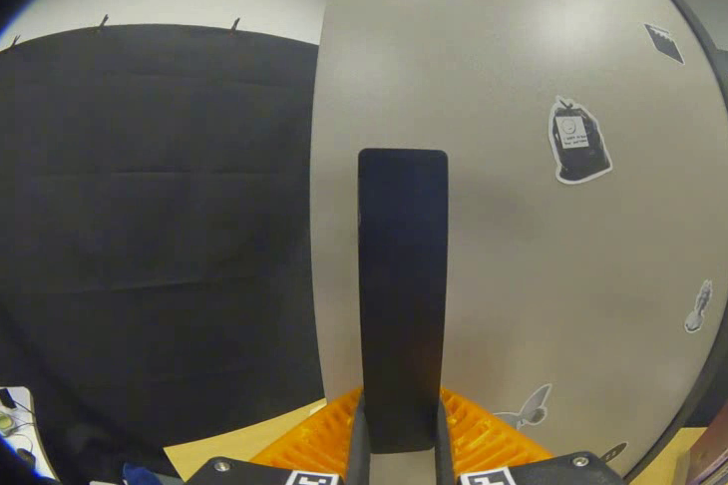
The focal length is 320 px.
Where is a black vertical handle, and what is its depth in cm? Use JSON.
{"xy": [400, 174], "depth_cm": 10.0}
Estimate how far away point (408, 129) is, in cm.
13.0
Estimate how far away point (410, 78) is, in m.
0.130
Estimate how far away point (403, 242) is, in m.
0.102
